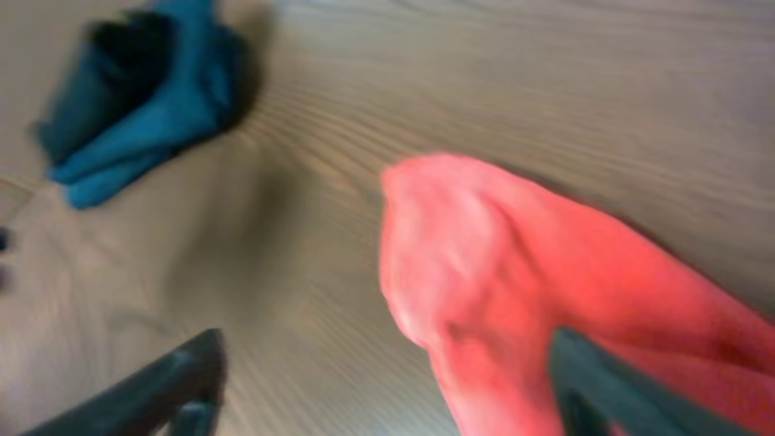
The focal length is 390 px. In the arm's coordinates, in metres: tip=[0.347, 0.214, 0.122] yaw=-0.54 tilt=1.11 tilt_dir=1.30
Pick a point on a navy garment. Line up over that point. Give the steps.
Navy garment: pixel (187, 110)
Going straight down, the gripper lands at: (505, 424)
Gap right in the picture ≈ -0.286 m
Gap up in the picture ≈ 0.321 m
Picture right, in the arm's axes = (cos(yaw), sin(yaw)) = (cos(-0.54), sin(-0.54)) = (0.858, -0.514)
Picture up, in the arm's axes = (-sin(yaw), cos(yaw)) = (0.514, 0.858)
Move = gap right · picture right + gap up · picture up = -0.286 · (0.858, -0.514) + 0.321 · (0.514, 0.858) = (-0.080, 0.422) m
New position = tip + move = (0.347, 0.214) + (-0.080, 0.422) = (0.267, 0.636) m
Length of the move = √((-0.080)² + 0.422²) = 0.430 m
Already lined up (within 0.02 m)? 0.430 ≥ 0.02, so no
